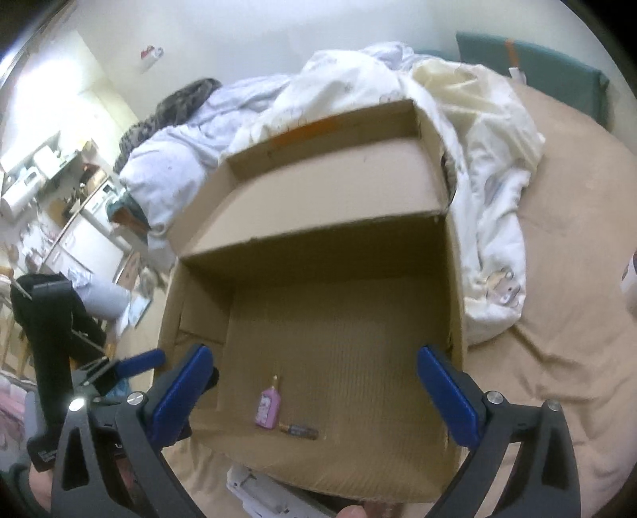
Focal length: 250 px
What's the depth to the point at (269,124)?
About 33.2 cm.
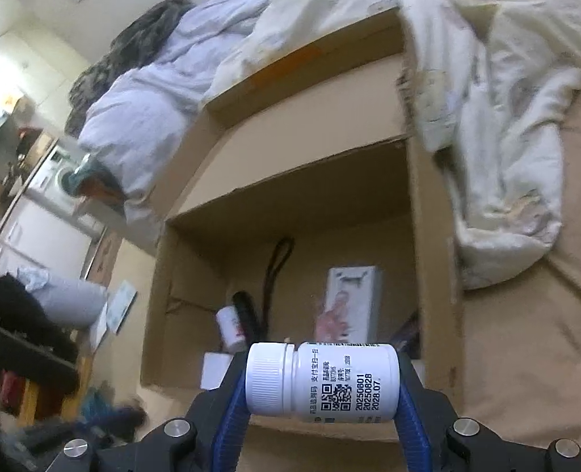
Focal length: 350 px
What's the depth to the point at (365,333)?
About 26.7 cm.
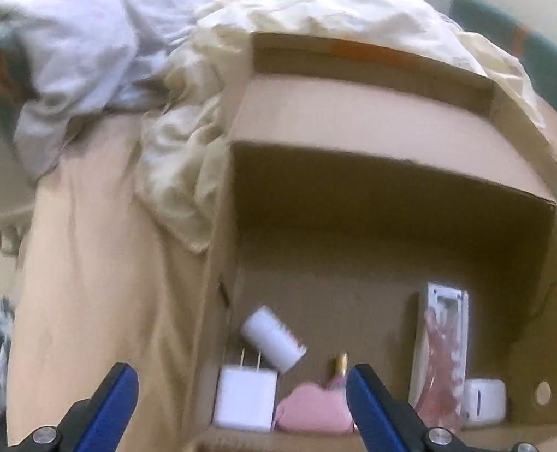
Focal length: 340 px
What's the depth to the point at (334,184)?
About 24.8 cm.
